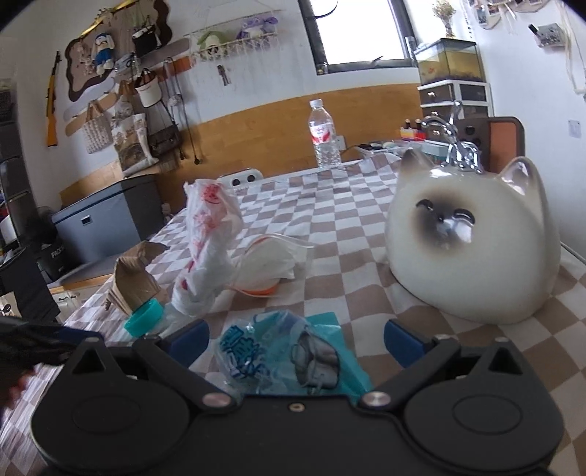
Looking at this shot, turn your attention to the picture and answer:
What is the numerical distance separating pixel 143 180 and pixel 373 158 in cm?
132.1

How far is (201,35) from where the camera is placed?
112.0 cm

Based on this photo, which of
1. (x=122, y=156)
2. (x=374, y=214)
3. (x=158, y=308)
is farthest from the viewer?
(x=122, y=156)

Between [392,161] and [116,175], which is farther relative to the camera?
[116,175]

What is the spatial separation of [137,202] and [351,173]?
120.8 centimetres

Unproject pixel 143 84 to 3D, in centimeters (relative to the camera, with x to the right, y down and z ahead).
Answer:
(-92.9, -102.0, 119.6)

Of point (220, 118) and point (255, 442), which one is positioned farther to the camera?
point (220, 118)

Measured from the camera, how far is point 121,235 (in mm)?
1272

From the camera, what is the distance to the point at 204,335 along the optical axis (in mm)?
120

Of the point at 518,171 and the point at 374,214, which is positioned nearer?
the point at 518,171

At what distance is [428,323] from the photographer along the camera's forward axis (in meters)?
0.18

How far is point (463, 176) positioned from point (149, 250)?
320 millimetres

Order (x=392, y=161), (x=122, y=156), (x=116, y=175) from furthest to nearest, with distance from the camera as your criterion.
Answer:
(x=116, y=175) → (x=122, y=156) → (x=392, y=161)

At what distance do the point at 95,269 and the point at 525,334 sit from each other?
1688mm

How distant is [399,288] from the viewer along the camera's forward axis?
0.23 m

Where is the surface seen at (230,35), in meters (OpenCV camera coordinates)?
(-0.384, -1.217, 1.117)

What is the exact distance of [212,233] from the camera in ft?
0.66

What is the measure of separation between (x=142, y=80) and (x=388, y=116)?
4.854 ft

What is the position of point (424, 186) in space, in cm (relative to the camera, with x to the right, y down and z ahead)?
(9.4, -5.1, 18.6)

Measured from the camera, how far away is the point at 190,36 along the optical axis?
3.675 ft

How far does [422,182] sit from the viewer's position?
0.19 meters

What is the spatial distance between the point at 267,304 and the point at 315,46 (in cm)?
154.4

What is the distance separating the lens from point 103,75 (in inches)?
45.69
